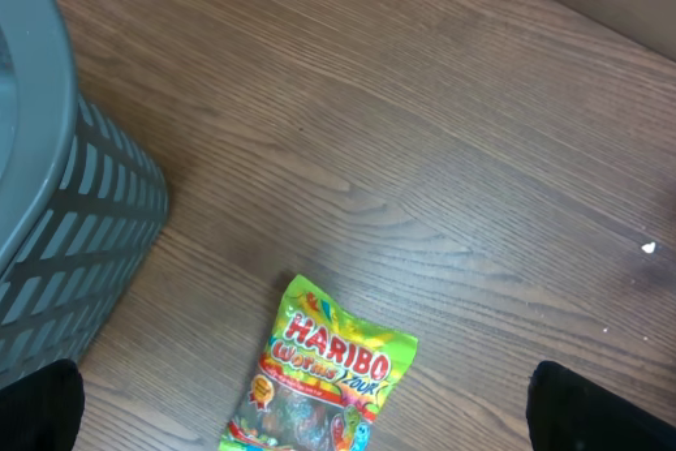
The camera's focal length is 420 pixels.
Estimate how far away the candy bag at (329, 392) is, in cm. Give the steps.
Real size ≈ 12.2 cm
Endpoints: (259, 362), (377, 413)
Size in the image = √((377 − 259)² + (413 − 362)²) = 129 px
Depth = focal length × real size ÷ size in the image = 420 × 12.2 ÷ 129 = 39.7 cm
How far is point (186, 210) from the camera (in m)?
0.41
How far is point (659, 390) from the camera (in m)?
0.40
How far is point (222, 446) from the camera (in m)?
0.39
